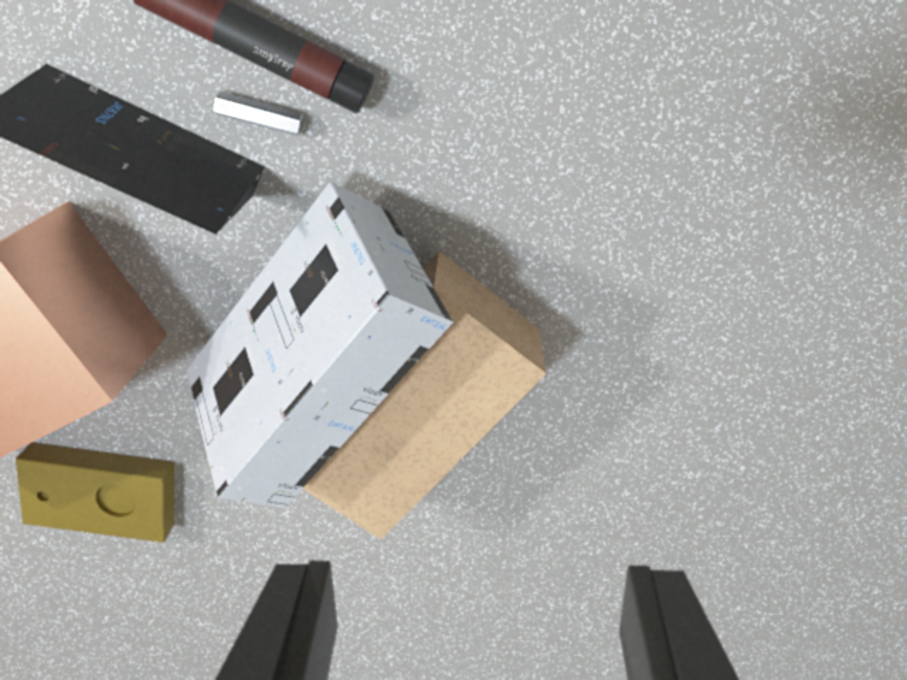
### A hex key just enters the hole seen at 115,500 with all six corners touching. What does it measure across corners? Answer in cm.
2.0

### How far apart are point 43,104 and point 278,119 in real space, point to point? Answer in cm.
8.6

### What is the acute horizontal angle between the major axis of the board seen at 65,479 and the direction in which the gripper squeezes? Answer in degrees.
9

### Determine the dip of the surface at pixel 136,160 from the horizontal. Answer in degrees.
75

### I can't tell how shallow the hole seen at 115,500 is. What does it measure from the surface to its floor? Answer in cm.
0.3

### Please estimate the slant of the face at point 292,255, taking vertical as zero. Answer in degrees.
32

